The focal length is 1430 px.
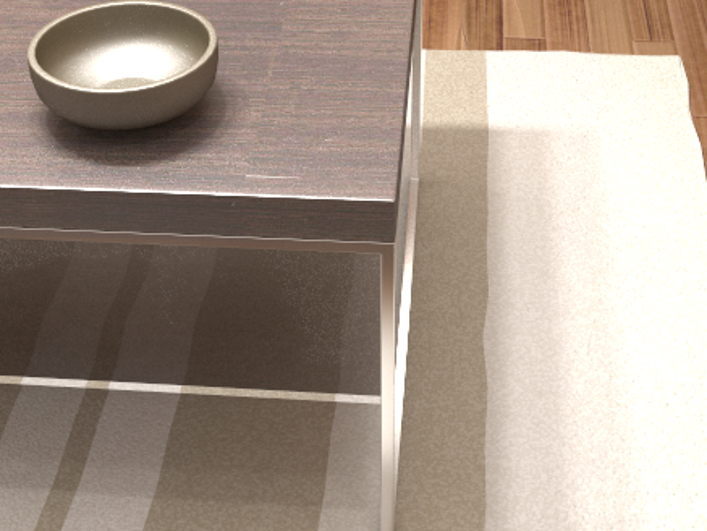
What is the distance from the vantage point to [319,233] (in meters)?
1.55

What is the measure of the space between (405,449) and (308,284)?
30 centimetres

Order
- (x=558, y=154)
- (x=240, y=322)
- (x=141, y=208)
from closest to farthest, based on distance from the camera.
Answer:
(x=141, y=208)
(x=240, y=322)
(x=558, y=154)

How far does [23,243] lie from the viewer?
6.39 ft

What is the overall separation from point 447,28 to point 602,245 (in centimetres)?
80

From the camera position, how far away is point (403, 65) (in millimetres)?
1743

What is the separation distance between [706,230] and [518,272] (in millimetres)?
334

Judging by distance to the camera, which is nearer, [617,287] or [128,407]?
[128,407]

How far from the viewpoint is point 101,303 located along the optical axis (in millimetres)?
1843

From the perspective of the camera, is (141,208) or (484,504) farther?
(484,504)

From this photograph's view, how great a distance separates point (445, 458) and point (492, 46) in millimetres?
1180

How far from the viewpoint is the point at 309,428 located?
2.04m

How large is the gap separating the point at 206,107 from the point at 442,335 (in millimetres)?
674

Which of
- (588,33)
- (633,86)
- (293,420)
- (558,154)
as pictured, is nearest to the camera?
(293,420)

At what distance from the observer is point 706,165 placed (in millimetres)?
2565

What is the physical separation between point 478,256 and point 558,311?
0.57ft

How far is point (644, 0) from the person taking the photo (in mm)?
3066

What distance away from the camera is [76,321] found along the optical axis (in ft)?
5.95

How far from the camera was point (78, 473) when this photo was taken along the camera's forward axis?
1.97m

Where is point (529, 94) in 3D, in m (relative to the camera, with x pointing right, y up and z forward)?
(0.34, 0.33, 2.75)

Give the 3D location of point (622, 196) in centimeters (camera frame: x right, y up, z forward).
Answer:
(46, 12, 248)

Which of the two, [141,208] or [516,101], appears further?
[516,101]

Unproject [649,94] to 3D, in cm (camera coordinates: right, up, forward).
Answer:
(56, 32, 274)
